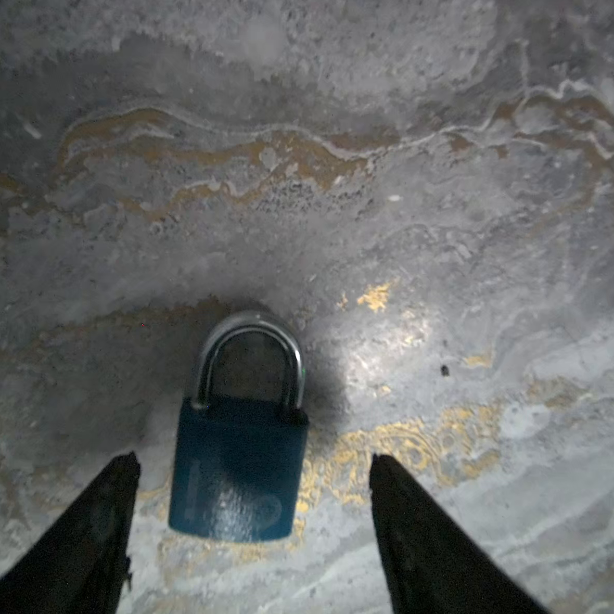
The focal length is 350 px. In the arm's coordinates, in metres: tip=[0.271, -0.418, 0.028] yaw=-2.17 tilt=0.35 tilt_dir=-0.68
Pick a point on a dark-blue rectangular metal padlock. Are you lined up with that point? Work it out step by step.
Dark-blue rectangular metal padlock: at (235, 471)
Going straight down, the gripper lands at: (252, 475)
Gap right in the image: about -0.005 m
Gap up in the image: about 0.002 m
Image right, in the arm's axes = (cos(yaw), sin(yaw)) = (cos(-2.17), sin(-2.17)) = (-0.564, -0.826)
Image up, in the arm's axes = (-sin(yaw), cos(yaw)) = (0.826, -0.564)
Move = gap right * image right + gap up * image up = -0.005 * (-0.564, -0.826) + 0.002 * (0.826, -0.564) = (0.004, 0.003) m
Target = tip + move = (0.271, -0.418) + (0.004, 0.003) = (0.275, -0.415) m
Length of the move = sqrt(0.004^2 + 0.003^2) = 0.005 m
Lined up (within 0.02 m)? 0.005 < 0.02, so yes
